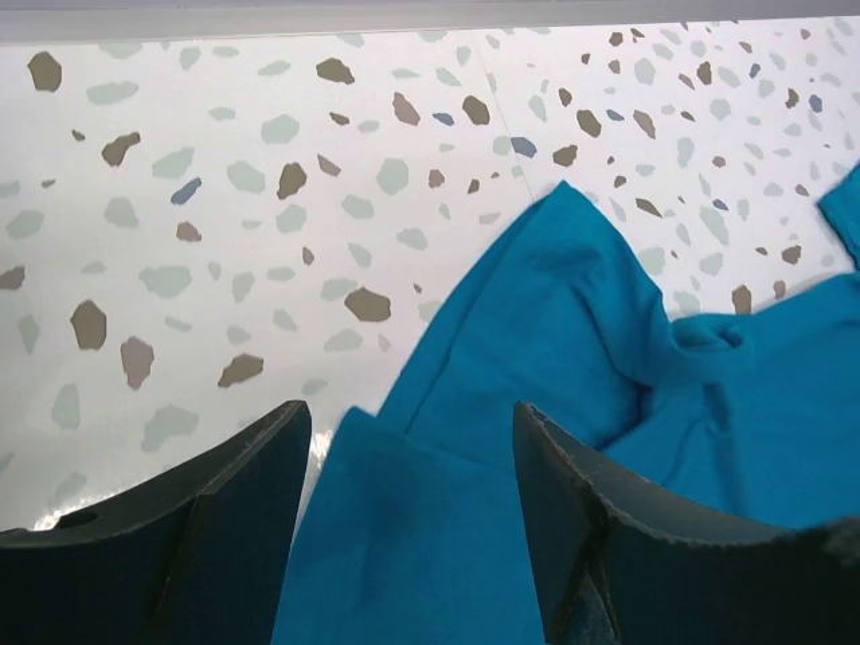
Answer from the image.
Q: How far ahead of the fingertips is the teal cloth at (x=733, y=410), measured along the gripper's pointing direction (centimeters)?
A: Roughly 6.9cm.
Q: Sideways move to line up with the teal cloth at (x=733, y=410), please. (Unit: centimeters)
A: 16.5cm to the right, more or less.
